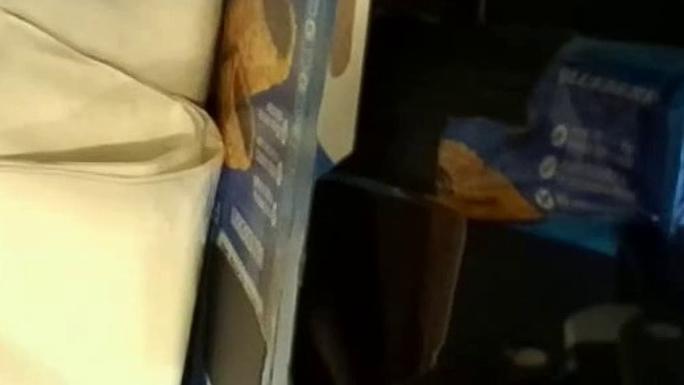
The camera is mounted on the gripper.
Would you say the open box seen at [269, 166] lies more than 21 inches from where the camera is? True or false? False.
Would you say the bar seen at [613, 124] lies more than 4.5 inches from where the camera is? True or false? True.
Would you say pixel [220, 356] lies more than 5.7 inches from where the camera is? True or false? True.
